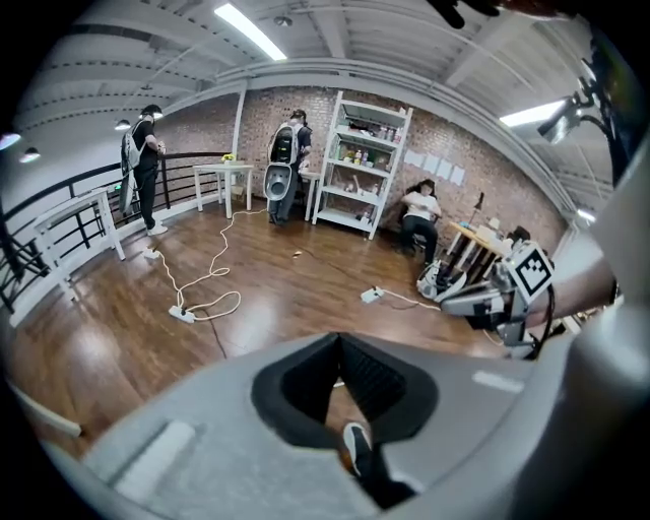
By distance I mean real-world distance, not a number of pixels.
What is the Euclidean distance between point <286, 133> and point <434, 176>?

~7.5 ft.

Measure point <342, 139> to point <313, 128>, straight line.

~1.7 ft.

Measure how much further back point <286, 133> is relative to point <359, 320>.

~1.2 ft.

